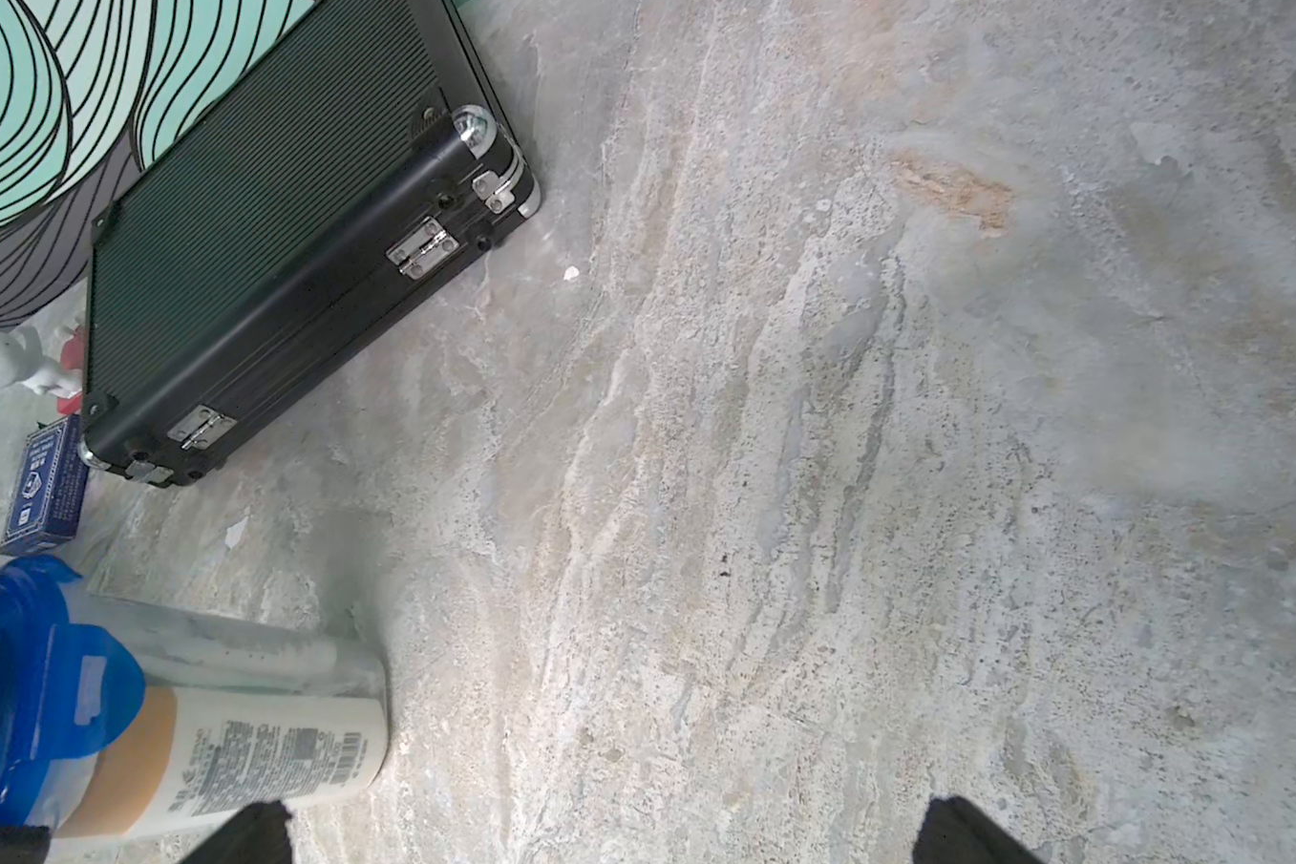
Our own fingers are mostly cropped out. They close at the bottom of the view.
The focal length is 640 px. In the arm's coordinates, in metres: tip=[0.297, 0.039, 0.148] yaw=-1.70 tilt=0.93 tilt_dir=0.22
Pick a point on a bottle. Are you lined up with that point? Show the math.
Bottle: pixel (272, 756)
Spot straight below the gripper: (777, 791)
Gap right in the picture ≈ -0.173 m
Gap up in the picture ≈ 0.008 m
Picture right, in the arm's axes = (cos(yaw), sin(yaw)) = (cos(-1.70), sin(-1.70)) = (-0.129, -0.992)
Picture up, in the arm's axes = (-sin(yaw), cos(yaw)) = (0.992, -0.129)
Move = gap right * picture right + gap up * picture up = -0.173 * (-0.129, -0.992) + 0.008 * (0.992, -0.129) = (0.030, 0.171) m
New position = tip + move = (0.297, 0.039) + (0.030, 0.171) = (0.327, 0.210) m
Distance to move = sqrt(0.030^2 + 0.171^2) = 0.174 m
Lined up (within 0.02 m)? 0.174 >= 0.02, so no
